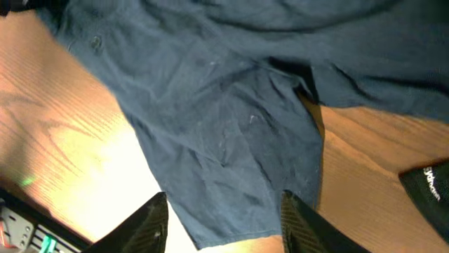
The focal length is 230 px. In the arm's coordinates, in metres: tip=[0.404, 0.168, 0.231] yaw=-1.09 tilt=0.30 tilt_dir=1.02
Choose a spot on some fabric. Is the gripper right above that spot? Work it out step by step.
Fabric: pixel (205, 63)
Where the gripper would land: (249, 121)
Offset right in the image: about -0.065 m
Offset up in the image: about 0.081 m
Image right, in the arm's axes = (cos(yaw), sin(yaw)) = (cos(-1.09), sin(-1.09)) = (0.462, -0.887)
Image up, in the arm's axes = (-sin(yaw), cos(yaw)) = (0.887, 0.462)
Move = offset right * image right + offset up * image up = -0.065 * (0.462, -0.887) + 0.081 * (0.887, 0.462) = (0.042, 0.095) m
Target = tip + move = (0.404, 0.168) + (0.042, 0.095) = (0.446, 0.263) m
Distance to move = sqrt(0.042^2 + 0.095^2) = 0.104 m
Lined up (within 0.02 m)? 0.104 >= 0.02, so no
